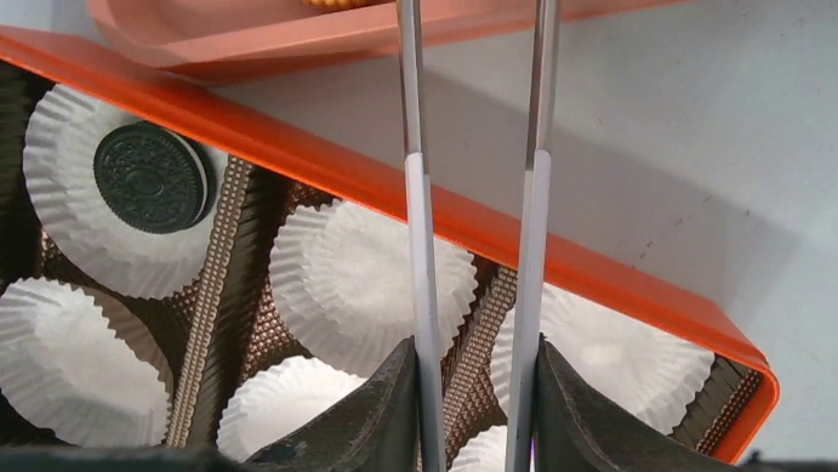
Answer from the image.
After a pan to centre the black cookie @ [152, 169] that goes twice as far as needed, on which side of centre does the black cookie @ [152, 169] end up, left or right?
Right

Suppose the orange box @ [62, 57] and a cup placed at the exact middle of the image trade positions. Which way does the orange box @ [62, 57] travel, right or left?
Right

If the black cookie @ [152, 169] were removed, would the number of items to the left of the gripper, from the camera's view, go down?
Yes

